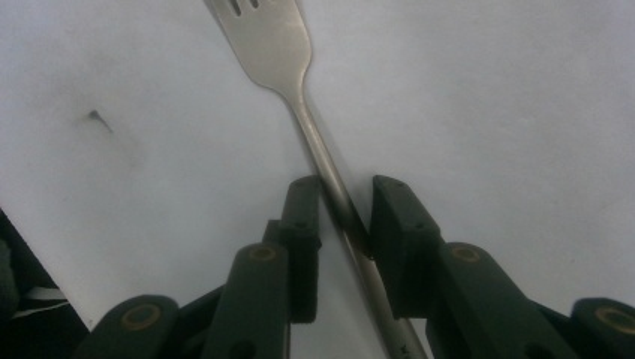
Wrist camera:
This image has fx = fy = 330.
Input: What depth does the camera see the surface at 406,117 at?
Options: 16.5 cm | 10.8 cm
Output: 10.8 cm
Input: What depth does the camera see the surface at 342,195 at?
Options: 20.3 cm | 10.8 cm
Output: 10.8 cm
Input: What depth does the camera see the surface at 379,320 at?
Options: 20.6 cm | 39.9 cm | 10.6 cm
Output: 10.6 cm
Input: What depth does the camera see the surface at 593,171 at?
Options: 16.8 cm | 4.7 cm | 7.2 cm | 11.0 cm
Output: 11.0 cm
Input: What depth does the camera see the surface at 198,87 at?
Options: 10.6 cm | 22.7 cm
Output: 10.6 cm
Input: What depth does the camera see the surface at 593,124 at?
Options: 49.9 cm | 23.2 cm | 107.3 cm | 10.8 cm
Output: 10.8 cm
